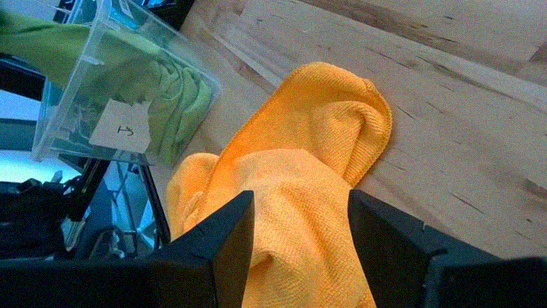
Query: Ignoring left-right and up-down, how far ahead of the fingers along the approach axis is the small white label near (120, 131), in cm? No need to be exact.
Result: approximately 21 centimetres
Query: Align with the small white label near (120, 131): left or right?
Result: left
